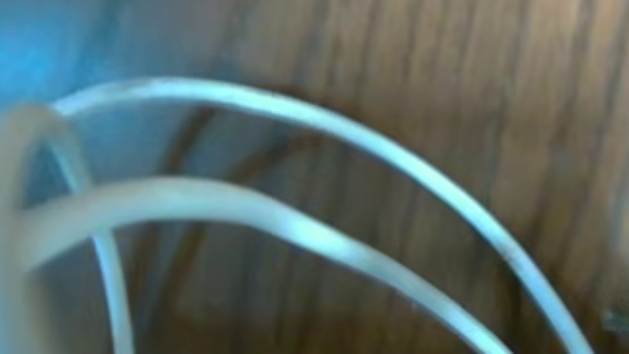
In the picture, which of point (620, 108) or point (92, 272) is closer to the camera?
point (620, 108)

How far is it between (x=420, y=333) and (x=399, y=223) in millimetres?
19

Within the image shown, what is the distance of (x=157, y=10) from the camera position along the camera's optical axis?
0.107 m

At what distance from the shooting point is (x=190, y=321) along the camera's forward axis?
112mm

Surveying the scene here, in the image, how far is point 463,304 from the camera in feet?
0.336

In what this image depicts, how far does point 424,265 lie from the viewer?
0.103m

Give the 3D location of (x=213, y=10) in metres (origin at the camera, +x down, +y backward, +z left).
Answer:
(-0.027, -0.105, 0.017)

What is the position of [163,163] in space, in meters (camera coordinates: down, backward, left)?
(-0.002, -0.110, 0.026)

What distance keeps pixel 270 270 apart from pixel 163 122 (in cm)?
3.1

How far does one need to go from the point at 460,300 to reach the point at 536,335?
0.52 inches

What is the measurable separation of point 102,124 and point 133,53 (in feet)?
0.044

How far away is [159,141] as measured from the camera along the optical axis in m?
0.109

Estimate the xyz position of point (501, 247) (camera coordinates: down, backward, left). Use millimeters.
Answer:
(11, -100, -30)

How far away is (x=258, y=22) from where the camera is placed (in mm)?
104

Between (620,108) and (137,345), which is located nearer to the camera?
(620,108)

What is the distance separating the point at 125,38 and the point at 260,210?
3.7cm

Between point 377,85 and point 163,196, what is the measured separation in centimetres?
4.1

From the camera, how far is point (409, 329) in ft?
0.344

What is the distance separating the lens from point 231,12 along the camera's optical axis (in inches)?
4.12

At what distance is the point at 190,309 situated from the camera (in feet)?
0.368
